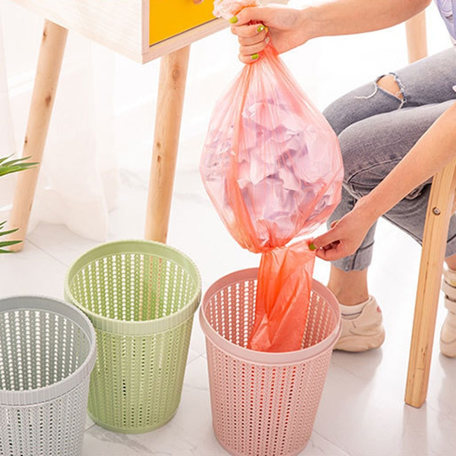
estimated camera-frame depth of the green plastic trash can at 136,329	7.2 ft
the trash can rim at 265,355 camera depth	7.0 ft
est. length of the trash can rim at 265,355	0.7 ft
